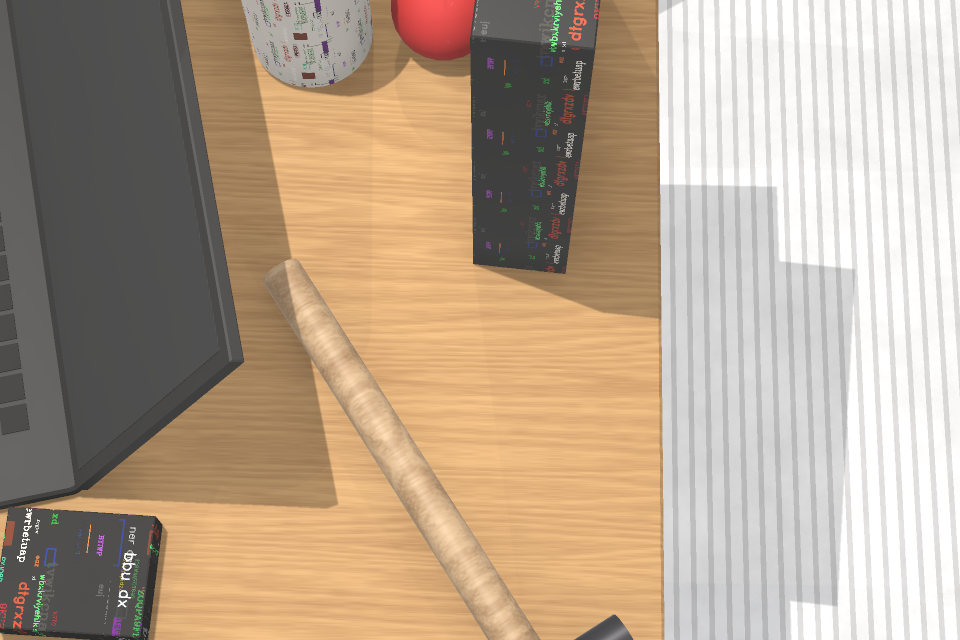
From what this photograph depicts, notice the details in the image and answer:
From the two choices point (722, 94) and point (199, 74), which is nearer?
point (199, 74)

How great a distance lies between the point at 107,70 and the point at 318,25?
0.419 ft

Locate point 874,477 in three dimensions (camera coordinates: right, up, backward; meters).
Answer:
(0.376, -0.150, -1.696)

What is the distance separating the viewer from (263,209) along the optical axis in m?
1.097

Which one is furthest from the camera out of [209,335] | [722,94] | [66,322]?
[722,94]

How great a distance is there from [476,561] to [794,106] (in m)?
0.944

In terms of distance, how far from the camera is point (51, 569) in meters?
1.002

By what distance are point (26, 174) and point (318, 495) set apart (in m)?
0.270

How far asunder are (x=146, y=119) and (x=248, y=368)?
0.183 m

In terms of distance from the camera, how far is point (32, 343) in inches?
41.64

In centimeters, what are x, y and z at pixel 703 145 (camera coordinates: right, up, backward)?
(22.6, 17.7, -180.3)

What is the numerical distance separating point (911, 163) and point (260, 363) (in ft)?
3.095

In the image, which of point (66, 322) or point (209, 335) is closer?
point (209, 335)

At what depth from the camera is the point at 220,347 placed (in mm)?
877

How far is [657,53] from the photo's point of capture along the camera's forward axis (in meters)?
1.131

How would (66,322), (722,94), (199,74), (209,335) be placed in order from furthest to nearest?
(722,94) → (199,74) → (66,322) → (209,335)

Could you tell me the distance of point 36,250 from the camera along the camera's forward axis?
3.530ft

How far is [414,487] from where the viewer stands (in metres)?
1.016

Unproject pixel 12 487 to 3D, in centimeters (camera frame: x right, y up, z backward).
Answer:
(-27.1, -9.7, -103.0)

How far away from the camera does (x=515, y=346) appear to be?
3.508 ft

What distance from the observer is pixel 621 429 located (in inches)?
41.46

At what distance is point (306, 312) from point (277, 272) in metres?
0.031
